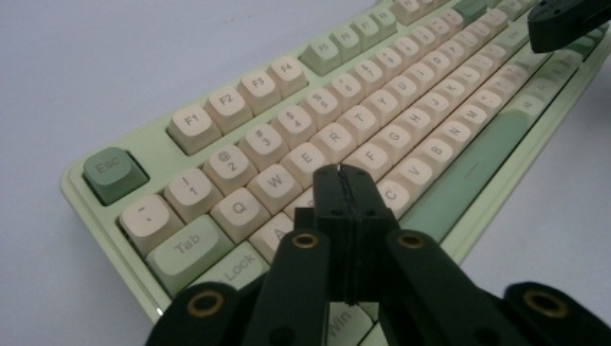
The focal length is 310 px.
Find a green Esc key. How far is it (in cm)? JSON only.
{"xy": [116, 176], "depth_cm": 11.9}
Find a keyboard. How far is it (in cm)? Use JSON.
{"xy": [417, 97], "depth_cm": 17.6}
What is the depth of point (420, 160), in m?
0.147
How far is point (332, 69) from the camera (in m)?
0.179
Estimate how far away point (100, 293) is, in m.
0.129
